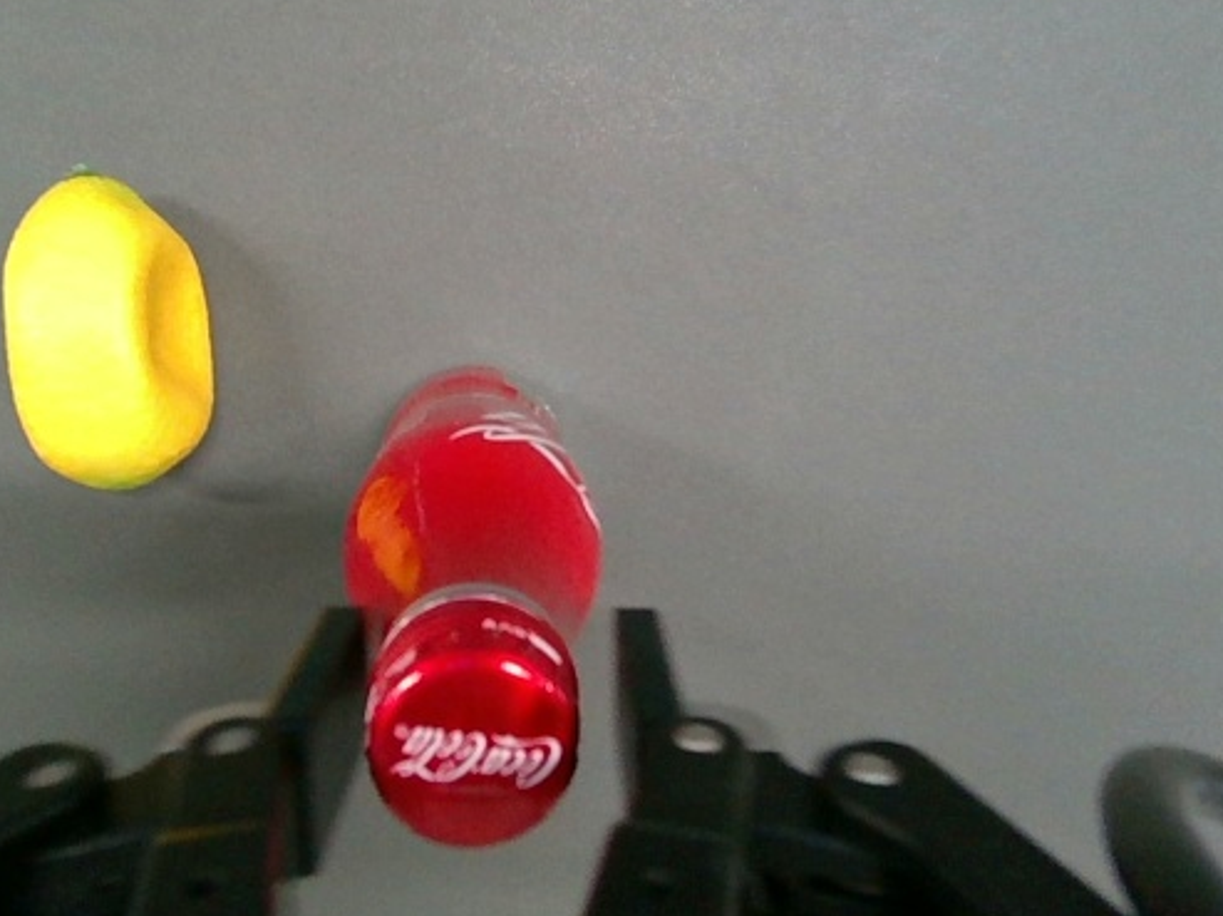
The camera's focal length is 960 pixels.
To get the yellow fruit @ [110, 331] sharp after focusing on the bottle @ [475, 525], would the focus have to move closer in?
No.
Suppose you skip the bottle @ [475, 525] except when it is nearer the camera than the yellow fruit @ [110, 331]. Do you skip the bottle @ [475, 525]?
No.
Cropping in from just one edge, from which edge, bottom or top, would the yellow fruit @ [110, 331] survive longer than the bottle @ [475, 525]?
Bottom.
In a left-right mirrored copy of this photo, which side shows the yellow fruit @ [110, 331], right or left?
Right.
